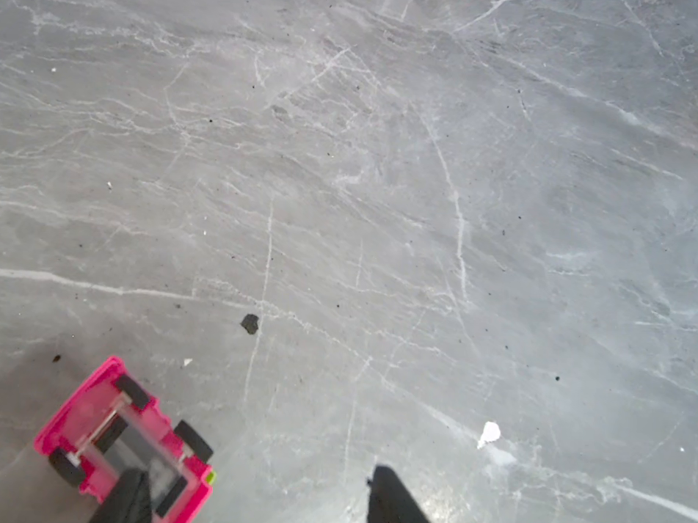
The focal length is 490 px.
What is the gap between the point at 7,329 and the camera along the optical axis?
0.493 feet

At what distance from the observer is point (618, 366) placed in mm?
267

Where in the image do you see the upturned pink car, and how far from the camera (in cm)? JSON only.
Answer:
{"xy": [125, 445], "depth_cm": 13.2}

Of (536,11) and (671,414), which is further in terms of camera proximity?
(536,11)

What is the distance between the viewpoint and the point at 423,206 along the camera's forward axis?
242 millimetres

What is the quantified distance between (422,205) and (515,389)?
3.33 inches

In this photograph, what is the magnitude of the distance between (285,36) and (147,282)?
0.440 ft

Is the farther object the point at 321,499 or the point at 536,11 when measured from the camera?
the point at 536,11

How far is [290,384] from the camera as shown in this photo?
19.0 cm

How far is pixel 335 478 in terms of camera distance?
18.9 centimetres

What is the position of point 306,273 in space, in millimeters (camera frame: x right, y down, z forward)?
(-19, 4, 206)

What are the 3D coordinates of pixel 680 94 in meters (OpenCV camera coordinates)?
(0.214, -0.106, 0.364)

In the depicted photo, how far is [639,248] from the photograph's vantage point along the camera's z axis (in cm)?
29.9

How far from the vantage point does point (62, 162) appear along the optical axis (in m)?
0.171

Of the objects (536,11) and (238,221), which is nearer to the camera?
(238,221)

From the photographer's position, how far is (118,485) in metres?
0.085

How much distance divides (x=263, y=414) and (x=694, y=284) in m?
0.253

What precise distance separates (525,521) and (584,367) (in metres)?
0.073
